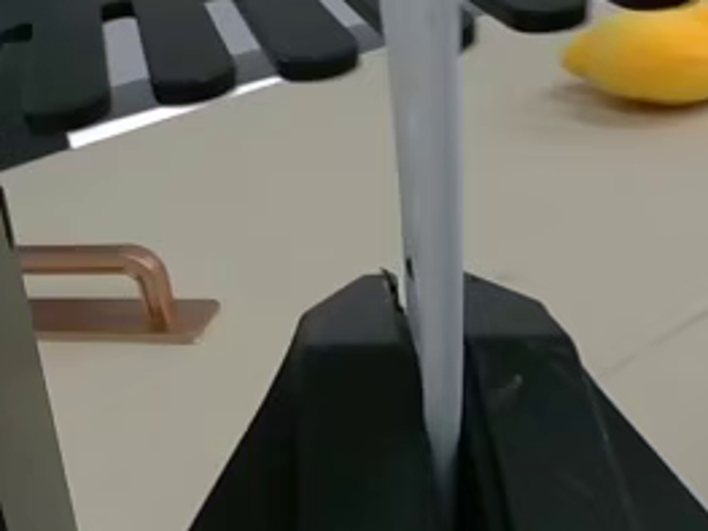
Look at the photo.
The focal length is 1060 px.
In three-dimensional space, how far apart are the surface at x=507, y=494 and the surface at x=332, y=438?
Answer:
1.1 centimetres
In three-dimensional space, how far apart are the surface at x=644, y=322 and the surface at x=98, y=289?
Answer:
22.0 centimetres
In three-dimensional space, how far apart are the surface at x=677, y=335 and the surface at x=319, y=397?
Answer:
32.1 centimetres
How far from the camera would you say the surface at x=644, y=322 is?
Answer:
38.3 centimetres
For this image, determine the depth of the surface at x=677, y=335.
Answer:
37.1 centimetres
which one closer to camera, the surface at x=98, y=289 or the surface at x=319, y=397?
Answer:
the surface at x=319, y=397
